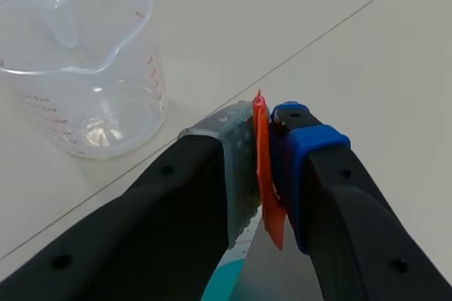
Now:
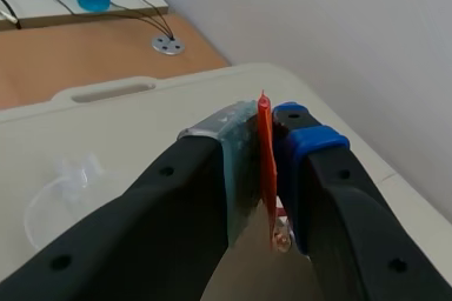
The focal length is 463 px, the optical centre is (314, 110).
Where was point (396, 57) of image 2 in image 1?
out of view
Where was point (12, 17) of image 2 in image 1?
out of view
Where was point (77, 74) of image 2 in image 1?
out of view
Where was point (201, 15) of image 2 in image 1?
out of view
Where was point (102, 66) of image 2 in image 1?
out of view
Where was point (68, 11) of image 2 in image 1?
out of view
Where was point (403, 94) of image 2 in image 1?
out of view
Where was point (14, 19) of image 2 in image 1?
out of view
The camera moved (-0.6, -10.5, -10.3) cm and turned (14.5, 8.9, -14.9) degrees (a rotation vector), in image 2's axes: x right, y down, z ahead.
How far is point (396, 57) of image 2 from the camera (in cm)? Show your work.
In image 1: out of view, so can't triangulate
Estimated depth ≈ 75.2 cm
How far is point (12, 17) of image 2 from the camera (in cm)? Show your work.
In image 1: out of view, so can't triangulate
Estimated depth ≈ 92.4 cm
